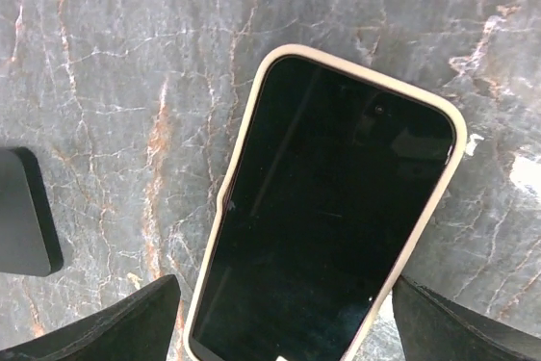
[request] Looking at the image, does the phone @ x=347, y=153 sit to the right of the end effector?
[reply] Yep
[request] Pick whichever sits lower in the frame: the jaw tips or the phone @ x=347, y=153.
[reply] The jaw tips
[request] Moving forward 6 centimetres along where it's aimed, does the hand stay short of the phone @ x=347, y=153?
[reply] Nope
